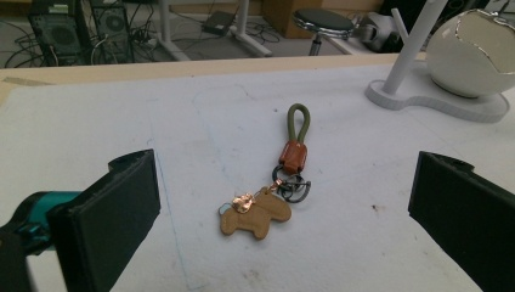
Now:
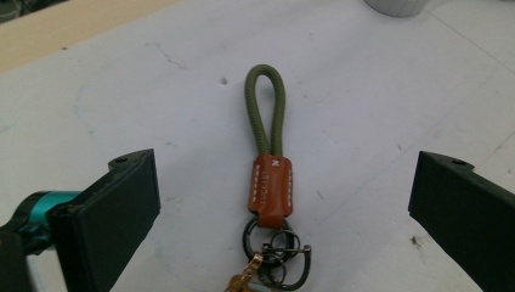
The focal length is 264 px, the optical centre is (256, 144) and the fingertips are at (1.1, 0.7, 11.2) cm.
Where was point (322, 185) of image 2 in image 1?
[323, 167]
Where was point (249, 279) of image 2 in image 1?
[272, 191]
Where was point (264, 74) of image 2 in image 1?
[299, 109]
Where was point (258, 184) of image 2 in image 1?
[286, 151]
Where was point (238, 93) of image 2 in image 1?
[283, 116]
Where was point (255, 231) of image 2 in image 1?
[280, 171]
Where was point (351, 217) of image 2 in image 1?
[337, 185]
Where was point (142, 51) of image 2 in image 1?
[233, 87]
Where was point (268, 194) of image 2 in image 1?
[291, 156]
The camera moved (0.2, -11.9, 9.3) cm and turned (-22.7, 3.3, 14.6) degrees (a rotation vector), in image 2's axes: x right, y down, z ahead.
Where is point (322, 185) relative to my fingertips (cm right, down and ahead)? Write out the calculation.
In image 1: (323, 167)
Lens distortion: small
With the camera's turn undone = (323, 167) rotated by (22.7, -3.3, -14.6) degrees = (300, 44)
Shift in y = 44 − 185 = -141 px
Pixels from centre = 44 − 144 = -100 px
Depth = (focal length × move down − pixels from centre × move ahead) ÷ shift = (264 × (-11.9) − (-100) × 9.3) ÷ (-141) = (-3141.6 − (-930)) ÷ (-141) = -2211.6 ÷ (-141) = 15.7 cm
Right of the camera = (x − centre x) × depth ÷ focal length = (322 − 256) × 15.7 ÷ 264 = 3.9 cm
Down from the camera = (y − centre y) × depth ÷ focal length = (185 − 144) × 15.7 ÷ 264 = 2.4 cm
Offset = (right, down, depth) − fingertips = (3.9, 2.4, 15.7) − (1.1, 0.7, 11.2) = (2.8, 1.7, 4.5) cm
Between the fingers? no
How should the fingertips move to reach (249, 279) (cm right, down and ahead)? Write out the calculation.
In image 1: (272, 191)
Lens distortion: small
With the camera's turn undone = (272, 191) rotated by (22.7, -3.3, -14.6) degrees = (255, 82)
Shift in y = 82 − 279 = -197 px
Pixels from centre = 82 − 144 = -62 px
Depth = (focal length × move down − pixels from centre × move ahead) ÷ shift = (264 × (-11.9) − (-62) × 9.3) ÷ (-197) = (-3141.6 − (-576.6)) ÷ (-197) = -2565 ÷ (-197) = 13.0 cm
Right of the camera = (x − centre x) × depth ÷ focal length = (249 − 256) × 13.0 ÷ 264 = -0.3 cm
Down from the camera = (y − centre y) × depth ÷ focal length = (279 − 144) × 13.0 ÷ 264 = 6.6 cm
Offset = (right, down, depth) − fingertips = (-0.3, 6.6, 13.0) − (1.1, 0.7, 11.2) = (-1.4, 5.9, 1.8) cm
Between the fingers? no
